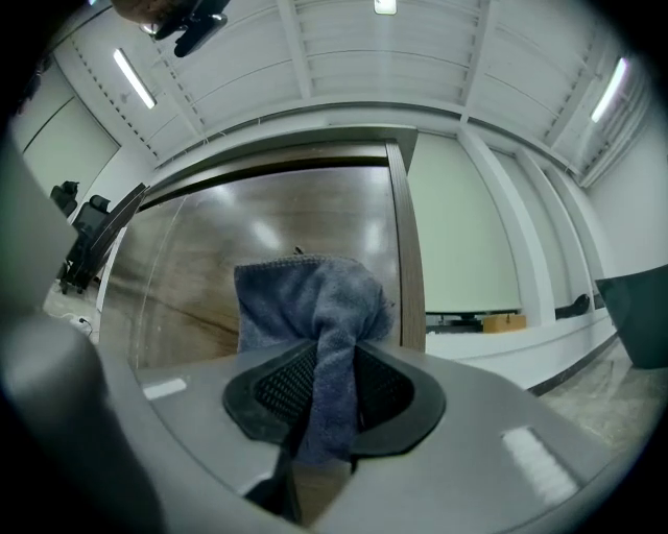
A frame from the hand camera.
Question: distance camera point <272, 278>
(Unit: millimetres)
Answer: Approximately 117 millimetres.

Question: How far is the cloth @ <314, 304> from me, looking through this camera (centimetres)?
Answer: 10.8 centimetres, roughly.

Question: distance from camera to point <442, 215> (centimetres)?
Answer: Its depth is about 91.9 centimetres.

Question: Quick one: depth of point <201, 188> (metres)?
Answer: About 0.216 metres from the camera.

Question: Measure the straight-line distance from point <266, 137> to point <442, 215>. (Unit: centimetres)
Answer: Best guess: 109.2 centimetres.

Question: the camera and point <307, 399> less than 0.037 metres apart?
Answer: no

